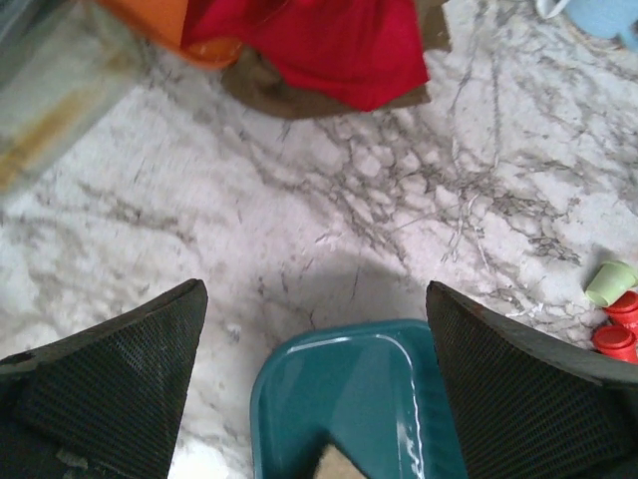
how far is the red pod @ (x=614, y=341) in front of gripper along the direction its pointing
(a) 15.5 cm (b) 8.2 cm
(b)
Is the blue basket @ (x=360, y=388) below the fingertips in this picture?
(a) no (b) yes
(b)
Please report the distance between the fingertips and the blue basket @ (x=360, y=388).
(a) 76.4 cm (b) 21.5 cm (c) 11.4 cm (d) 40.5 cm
(b)
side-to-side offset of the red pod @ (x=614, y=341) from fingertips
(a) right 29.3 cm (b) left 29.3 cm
(a)
